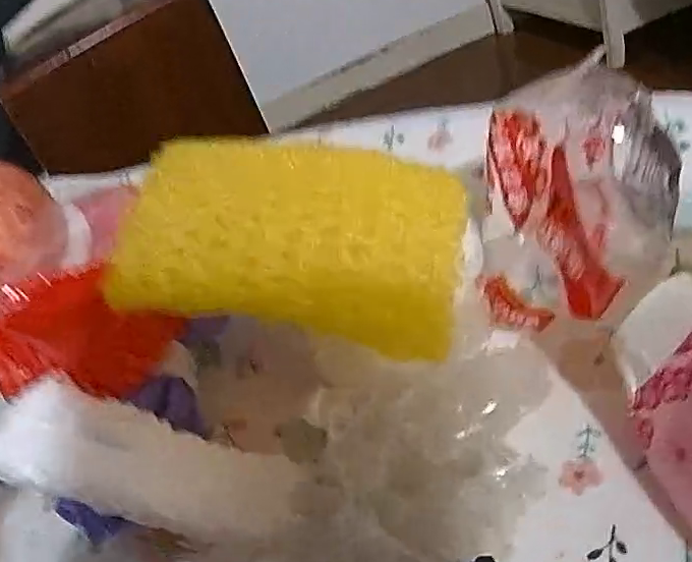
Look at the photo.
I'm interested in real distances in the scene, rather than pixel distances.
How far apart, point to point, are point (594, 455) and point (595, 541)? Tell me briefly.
That's roughly 24 mm.
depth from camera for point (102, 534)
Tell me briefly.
It's about 170 mm away.
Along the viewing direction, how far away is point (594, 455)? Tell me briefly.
Roughly 149 mm.
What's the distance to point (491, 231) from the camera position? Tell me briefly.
It's roughly 176 mm from the lens.
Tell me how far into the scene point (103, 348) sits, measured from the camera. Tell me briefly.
Somewhere near 159 mm.
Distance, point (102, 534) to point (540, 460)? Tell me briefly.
roughly 131 mm
